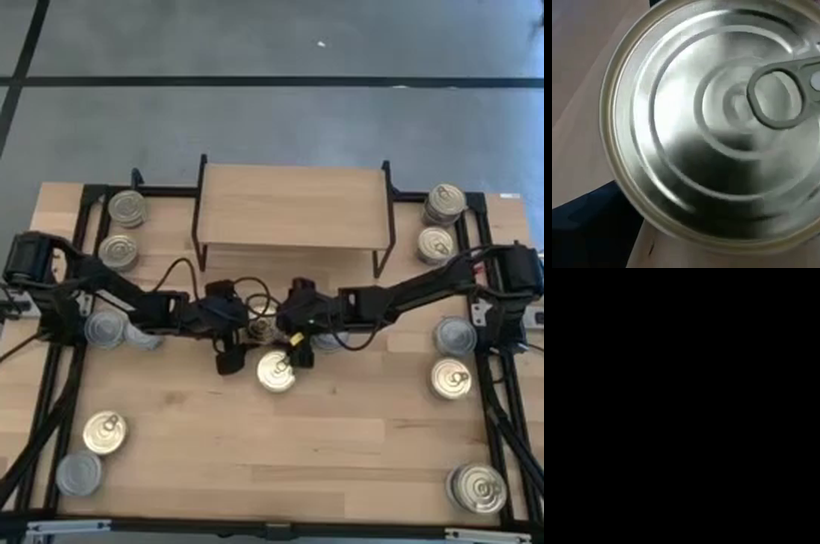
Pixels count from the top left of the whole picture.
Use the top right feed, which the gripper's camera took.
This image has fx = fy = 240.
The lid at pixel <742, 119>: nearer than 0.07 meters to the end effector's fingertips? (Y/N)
Y

